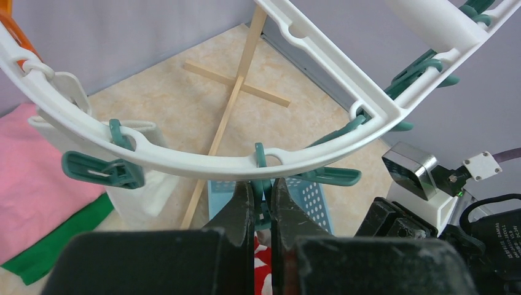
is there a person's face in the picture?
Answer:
no, no face in view
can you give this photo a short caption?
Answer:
dark gripper at a white rack with clips
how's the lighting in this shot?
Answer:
it's fairly bright and even, so most things are easy to make out.
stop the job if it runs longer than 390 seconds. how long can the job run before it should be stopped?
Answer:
it can run for 390 seconds before it should be stopped.
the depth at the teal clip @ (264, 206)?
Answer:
Approx. 12 centimeters
